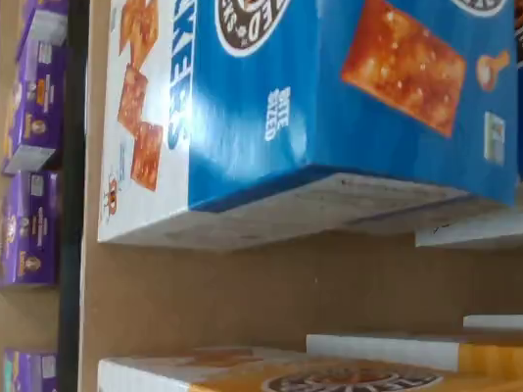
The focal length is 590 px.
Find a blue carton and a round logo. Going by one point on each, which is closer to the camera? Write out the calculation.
Blue carton: pixel (280, 115), depth ≈ 15.4 cm
Round logo: pixel (328, 381), depth ≈ 17.6 cm
Depths: 15.4 < 17.6
Closer: blue carton
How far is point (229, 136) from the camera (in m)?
0.180
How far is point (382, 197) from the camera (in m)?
0.176
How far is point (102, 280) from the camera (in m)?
0.319
